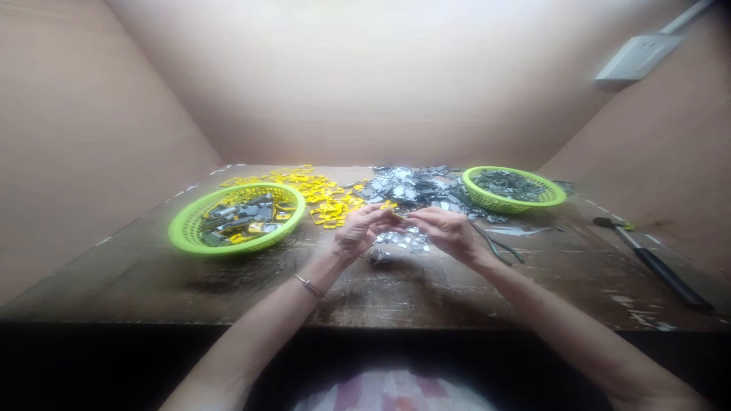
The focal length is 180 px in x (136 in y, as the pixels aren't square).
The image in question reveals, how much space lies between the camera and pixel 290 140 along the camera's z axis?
0.63 meters

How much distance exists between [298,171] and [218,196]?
286 mm

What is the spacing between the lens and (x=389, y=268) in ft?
1.08

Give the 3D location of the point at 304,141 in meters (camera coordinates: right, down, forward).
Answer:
(-0.229, -0.292, 0.633)

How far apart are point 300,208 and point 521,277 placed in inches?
14.49

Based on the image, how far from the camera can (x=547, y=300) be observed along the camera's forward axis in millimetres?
206

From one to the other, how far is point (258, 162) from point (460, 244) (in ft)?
2.42

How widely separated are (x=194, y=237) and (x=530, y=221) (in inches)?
28.68

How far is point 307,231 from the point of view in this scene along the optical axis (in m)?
0.40

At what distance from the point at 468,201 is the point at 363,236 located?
37.2 cm

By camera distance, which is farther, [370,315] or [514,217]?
[514,217]

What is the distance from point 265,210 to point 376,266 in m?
0.27

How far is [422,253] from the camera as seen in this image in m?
0.36

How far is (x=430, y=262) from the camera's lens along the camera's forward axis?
1.131 ft

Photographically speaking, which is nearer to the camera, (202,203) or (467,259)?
(467,259)

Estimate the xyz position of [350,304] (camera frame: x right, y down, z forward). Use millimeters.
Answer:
(-29, 206, 278)

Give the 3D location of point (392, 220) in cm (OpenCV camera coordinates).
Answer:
(3.9, 3.7, 31.3)

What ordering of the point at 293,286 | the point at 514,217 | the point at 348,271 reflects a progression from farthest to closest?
the point at 514,217 → the point at 348,271 → the point at 293,286

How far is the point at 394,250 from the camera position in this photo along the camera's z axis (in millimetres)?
363

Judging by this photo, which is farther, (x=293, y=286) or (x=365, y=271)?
(x=365, y=271)

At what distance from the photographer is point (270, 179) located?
1.925 feet

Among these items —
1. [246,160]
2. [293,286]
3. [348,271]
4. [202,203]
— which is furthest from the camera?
[246,160]

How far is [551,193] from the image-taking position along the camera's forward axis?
453 mm
